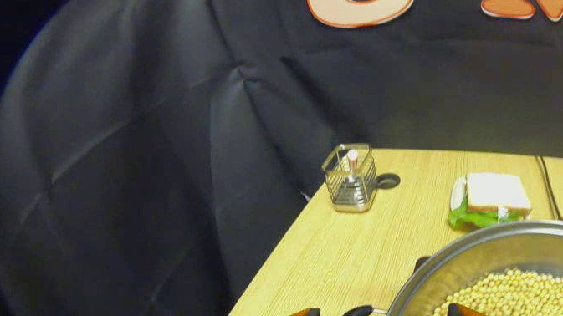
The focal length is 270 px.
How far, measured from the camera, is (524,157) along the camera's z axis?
1.313 ft

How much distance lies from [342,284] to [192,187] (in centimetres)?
53.9

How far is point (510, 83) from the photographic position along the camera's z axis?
14.17 inches

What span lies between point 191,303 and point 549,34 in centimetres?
109.9

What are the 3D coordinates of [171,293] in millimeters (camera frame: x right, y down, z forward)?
(-338, 379, 603)

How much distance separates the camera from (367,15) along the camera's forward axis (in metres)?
0.447

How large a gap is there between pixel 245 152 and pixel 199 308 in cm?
54.4

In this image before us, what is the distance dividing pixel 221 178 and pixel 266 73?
356 millimetres

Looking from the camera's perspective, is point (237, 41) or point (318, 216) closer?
point (318, 216)

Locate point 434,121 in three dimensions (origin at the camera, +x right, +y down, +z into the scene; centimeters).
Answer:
(32.9, -10.4, 51.9)

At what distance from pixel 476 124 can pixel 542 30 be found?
0.288 m

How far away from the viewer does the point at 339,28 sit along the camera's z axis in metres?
0.512

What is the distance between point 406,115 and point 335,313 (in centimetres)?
48.8

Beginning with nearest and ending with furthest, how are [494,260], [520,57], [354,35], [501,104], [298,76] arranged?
[494,260] → [520,57] → [501,104] → [354,35] → [298,76]

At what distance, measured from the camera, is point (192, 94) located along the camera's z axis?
731mm

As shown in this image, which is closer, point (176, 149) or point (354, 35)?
point (354, 35)

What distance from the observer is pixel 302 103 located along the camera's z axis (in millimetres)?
706

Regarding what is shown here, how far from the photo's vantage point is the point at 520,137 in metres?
0.401

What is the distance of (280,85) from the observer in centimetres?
70.8

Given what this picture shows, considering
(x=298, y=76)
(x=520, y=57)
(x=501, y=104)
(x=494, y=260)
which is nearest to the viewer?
(x=494, y=260)

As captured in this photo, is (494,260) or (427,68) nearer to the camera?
(494,260)

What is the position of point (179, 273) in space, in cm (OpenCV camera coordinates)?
(-30.7, 32.7, 63.8)

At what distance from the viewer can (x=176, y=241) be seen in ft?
2.163
